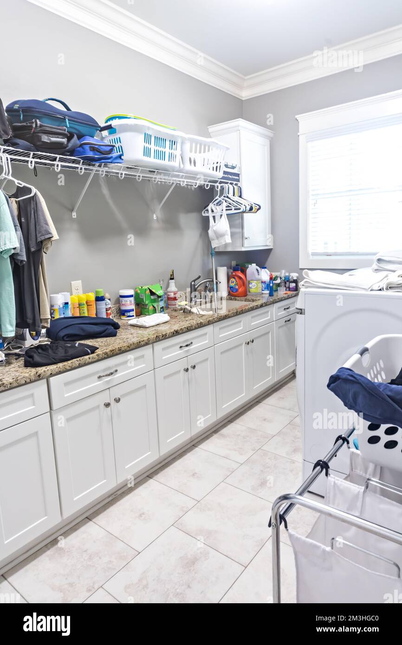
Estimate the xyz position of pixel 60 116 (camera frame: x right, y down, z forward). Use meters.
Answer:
(-0.70, -1.02, 2.01)

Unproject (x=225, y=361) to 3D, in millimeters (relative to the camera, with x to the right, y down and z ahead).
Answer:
(180, 280, 2951)

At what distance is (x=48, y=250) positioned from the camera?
238 cm

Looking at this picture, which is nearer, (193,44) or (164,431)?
(164,431)

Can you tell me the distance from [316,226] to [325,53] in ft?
4.53

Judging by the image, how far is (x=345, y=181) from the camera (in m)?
3.50

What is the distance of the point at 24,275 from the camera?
195cm

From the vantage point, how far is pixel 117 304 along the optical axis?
9.27 ft

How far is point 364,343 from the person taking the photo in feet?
6.21

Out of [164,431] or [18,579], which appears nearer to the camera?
[18,579]

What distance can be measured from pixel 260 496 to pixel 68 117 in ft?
7.30

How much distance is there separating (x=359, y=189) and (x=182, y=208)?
150cm

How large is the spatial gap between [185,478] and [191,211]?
2127mm

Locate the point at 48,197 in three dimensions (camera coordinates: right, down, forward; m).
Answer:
(-0.88, -0.72, 2.35)

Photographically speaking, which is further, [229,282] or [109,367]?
[229,282]

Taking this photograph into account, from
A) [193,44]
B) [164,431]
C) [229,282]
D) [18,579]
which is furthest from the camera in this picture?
[229,282]

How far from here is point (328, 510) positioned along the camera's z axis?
921 millimetres

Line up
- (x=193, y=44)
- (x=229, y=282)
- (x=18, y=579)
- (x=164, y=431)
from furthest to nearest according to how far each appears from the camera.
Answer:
(x=229, y=282) → (x=193, y=44) → (x=164, y=431) → (x=18, y=579)

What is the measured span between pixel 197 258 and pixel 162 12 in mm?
1720

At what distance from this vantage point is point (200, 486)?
91.2 inches

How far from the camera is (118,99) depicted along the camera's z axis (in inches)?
107

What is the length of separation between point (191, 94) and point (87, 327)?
226 cm

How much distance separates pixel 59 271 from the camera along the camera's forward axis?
245 centimetres
